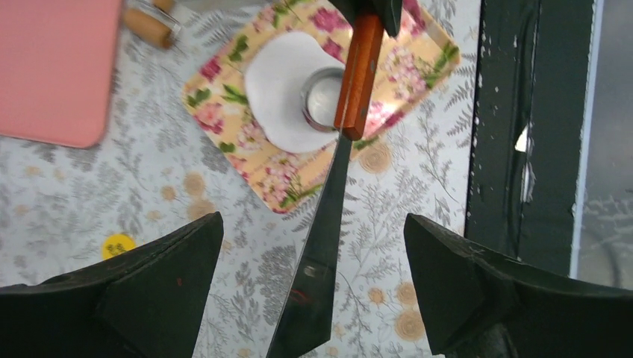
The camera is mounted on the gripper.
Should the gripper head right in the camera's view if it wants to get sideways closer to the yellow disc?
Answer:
No.
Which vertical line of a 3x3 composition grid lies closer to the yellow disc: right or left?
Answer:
Left.
